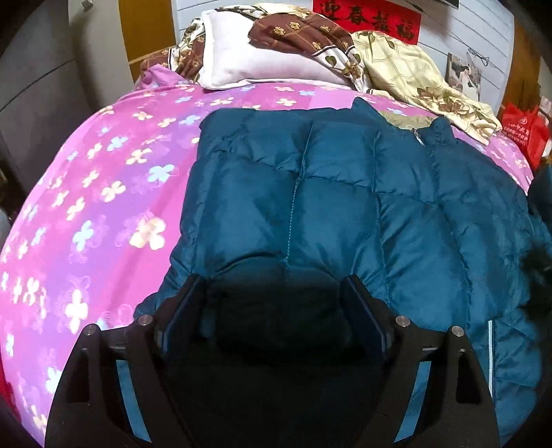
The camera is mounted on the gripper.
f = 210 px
the large teal quilted puffer jacket near (345, 207) distance from point (163, 123) - 0.361 metres
point (289, 187) camera range - 0.143 metres
range to the white pillow - 0.408 metres
